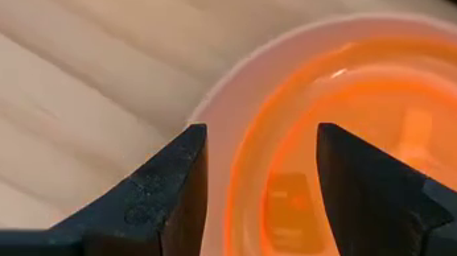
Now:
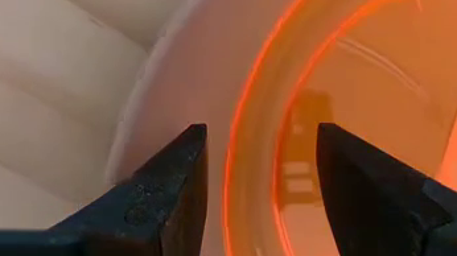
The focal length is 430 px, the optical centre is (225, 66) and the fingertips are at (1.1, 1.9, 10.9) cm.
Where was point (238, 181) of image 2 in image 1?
[235, 224]
